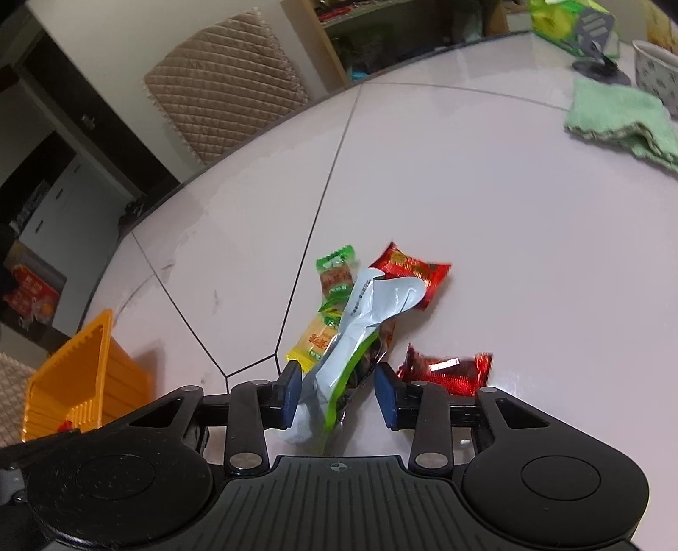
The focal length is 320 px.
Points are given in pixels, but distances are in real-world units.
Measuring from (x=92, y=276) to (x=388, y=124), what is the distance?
2428mm

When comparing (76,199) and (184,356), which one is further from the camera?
(76,199)

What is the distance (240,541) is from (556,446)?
6.6 cm

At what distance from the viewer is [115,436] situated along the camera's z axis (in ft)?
0.18

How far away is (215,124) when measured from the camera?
860 mm

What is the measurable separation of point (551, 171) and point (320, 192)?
20.3cm

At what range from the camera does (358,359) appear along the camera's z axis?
0.469 feet

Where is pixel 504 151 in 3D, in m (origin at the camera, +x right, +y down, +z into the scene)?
(0.139, -0.119, 0.221)

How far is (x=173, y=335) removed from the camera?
267 millimetres

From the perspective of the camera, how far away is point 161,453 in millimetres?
53

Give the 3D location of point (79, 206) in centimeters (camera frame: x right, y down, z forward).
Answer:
(-210.4, -69.7, 183.8)

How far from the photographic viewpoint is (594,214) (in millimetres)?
163

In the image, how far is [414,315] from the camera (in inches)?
7.31

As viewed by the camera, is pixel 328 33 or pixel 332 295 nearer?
pixel 332 295

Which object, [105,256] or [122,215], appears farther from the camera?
[122,215]

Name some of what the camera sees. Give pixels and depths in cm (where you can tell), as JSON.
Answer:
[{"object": "yellow packet", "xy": [314, 339], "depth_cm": 18.9}, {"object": "red packet", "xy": [411, 271]}, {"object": "green-ended candy", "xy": [335, 276], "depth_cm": 20.5}]

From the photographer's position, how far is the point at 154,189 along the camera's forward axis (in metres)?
2.58

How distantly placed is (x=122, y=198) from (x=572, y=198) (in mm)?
3284
